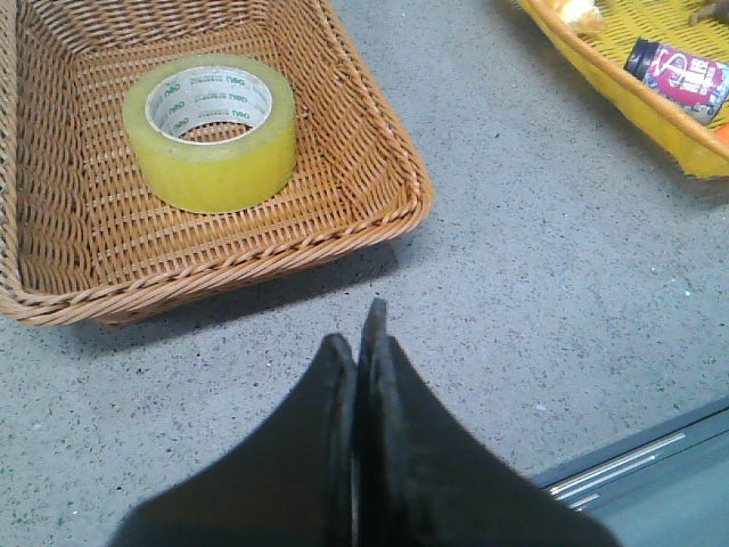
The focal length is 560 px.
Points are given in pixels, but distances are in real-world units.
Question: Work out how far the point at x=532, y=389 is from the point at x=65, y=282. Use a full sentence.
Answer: In the real scene, the point at x=532, y=389 and the point at x=65, y=282 are separated by 0.274 metres, point to point.

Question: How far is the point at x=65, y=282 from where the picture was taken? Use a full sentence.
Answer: In this image, the depth of the point at x=65, y=282 is roughly 0.318 metres.

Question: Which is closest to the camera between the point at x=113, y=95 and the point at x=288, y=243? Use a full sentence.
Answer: Checking the point at x=113, y=95 against the point at x=288, y=243, the one with less depth is the point at x=288, y=243.

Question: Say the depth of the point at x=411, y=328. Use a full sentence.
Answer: In camera coordinates, the point at x=411, y=328 has a depth of 0.348 metres.

